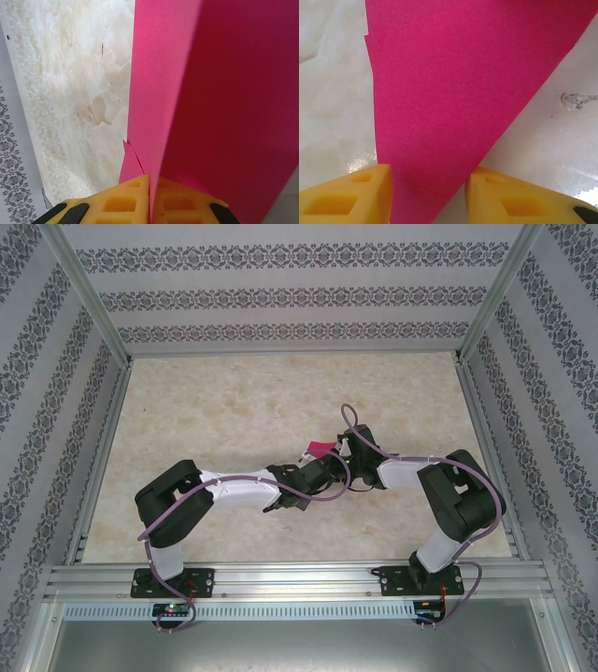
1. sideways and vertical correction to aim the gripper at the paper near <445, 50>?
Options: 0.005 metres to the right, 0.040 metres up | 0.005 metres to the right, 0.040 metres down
0.005 metres to the right, 0.040 metres up
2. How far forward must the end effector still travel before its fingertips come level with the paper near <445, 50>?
0.020 metres
